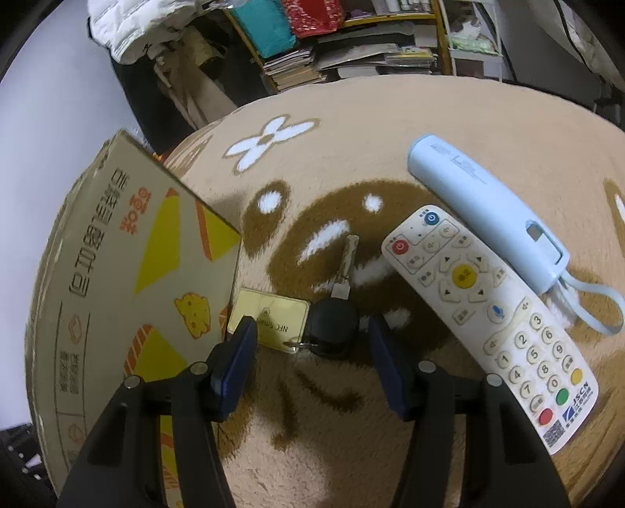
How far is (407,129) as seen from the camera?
160mm

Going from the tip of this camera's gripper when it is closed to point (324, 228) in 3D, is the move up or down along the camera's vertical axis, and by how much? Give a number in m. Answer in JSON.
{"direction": "up", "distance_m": 0.055}

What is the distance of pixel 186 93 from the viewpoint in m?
0.683

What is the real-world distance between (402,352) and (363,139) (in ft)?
0.510

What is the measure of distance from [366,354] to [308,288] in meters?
0.048

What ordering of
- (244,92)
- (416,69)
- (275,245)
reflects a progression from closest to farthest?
1. (275,245)
2. (416,69)
3. (244,92)

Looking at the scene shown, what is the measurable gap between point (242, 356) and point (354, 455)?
7.3 cm

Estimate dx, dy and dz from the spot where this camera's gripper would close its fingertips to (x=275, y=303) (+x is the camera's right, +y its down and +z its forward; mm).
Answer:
(-22, -12, 6)

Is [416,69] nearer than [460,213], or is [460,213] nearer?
[460,213]

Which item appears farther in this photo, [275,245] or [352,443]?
[275,245]

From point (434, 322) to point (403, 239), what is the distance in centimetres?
4.4

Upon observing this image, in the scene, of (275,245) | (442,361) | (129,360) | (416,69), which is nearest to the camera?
(129,360)

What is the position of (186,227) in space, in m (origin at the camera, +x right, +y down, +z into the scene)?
(-0.067, -0.017, 0.116)

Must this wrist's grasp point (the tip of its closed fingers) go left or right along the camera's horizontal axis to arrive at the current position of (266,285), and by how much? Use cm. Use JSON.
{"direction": "left", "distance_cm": 2.9}

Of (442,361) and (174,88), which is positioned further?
(174,88)

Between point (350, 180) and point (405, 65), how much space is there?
84.2 cm

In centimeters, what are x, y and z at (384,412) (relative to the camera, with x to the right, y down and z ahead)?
(3.3, 7.1, 9.2)

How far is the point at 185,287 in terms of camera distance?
11.2 cm

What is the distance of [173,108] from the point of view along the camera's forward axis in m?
0.688

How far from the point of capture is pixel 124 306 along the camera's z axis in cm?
7.5

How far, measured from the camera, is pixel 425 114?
0.163 meters

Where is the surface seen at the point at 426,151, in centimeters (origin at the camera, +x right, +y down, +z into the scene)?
(6.4, -6.1, 11.6)

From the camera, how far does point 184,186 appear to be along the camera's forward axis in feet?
0.378

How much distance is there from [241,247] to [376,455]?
150mm

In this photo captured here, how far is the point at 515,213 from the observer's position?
81 millimetres

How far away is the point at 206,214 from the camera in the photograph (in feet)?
0.435

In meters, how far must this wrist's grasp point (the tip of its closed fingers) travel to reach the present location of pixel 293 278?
0.030
